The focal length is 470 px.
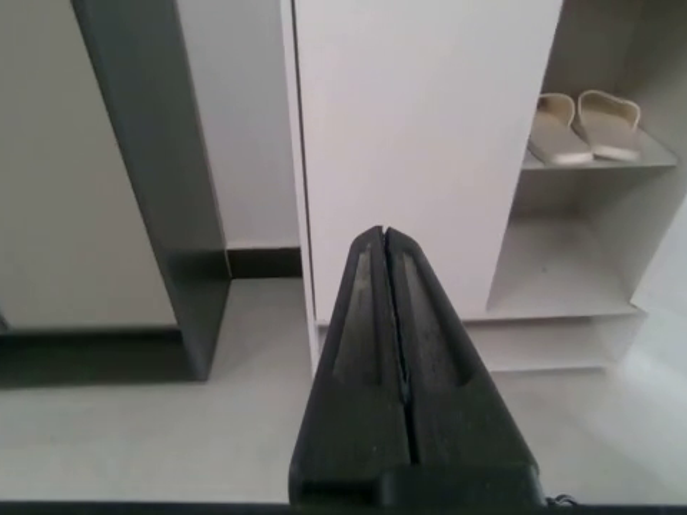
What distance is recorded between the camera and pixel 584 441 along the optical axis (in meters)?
0.673

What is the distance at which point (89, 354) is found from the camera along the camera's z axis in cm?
75.3

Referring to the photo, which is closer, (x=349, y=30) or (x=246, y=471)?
(x=349, y=30)

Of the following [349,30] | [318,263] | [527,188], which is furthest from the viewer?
[527,188]

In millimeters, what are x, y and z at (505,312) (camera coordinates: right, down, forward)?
(232, 79, 666)

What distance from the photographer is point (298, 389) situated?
73.3cm

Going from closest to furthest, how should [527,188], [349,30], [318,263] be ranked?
1. [349,30]
2. [318,263]
3. [527,188]

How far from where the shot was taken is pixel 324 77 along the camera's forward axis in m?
0.455

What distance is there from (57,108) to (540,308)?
2.112 feet

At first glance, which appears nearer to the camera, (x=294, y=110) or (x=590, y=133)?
(x=294, y=110)

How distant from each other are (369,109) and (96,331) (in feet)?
1.596

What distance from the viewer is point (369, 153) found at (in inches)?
19.88

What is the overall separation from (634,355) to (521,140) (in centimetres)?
49.1

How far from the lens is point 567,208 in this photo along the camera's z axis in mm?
844

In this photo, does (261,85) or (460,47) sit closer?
(460,47)

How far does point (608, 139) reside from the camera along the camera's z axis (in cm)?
59.7

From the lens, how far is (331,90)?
463 mm

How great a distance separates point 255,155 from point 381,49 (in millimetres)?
389

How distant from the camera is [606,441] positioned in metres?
0.673

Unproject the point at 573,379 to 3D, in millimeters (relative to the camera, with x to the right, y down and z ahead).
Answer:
(370, 198, 744)

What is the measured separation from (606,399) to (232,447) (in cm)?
57.3

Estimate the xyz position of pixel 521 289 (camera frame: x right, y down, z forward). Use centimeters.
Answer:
(26.7, 4.9, 69.9)
